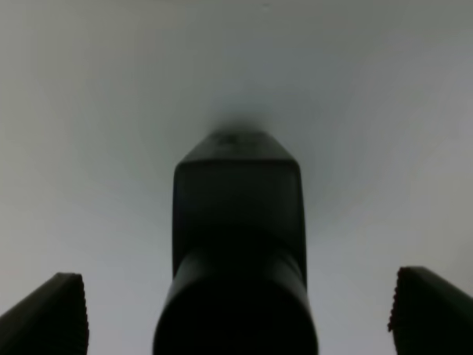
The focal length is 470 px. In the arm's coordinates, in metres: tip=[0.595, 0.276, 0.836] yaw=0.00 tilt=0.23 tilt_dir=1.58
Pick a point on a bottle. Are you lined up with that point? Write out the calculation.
Bottle: at (239, 214)
Where the gripper would land: (239, 285)
Offset right in the picture ≈ 0.000 m
Offset up in the picture ≈ 0.016 m
Picture right, in the arm's axes = (cos(yaw), sin(yaw)) = (cos(0.00), sin(0.00)) = (1.000, 0.000)
Picture up, in the arm's axes = (-sin(yaw), cos(yaw)) = (0.000, 1.000)
Move = offset right * picture right + offset up * picture up = 0.000 * (1.000, 0.000) + 0.016 * (0.000, 1.000) = (0.000, 0.016) m
Goal = tip + move = (0.595, 0.276) + (0.000, 0.016) = (0.595, 0.292) m
Distance to move = sqrt(0.000^2 + 0.016^2) = 0.016 m
Lined up (within 0.02 m)? 0.016 < 0.02, so yes
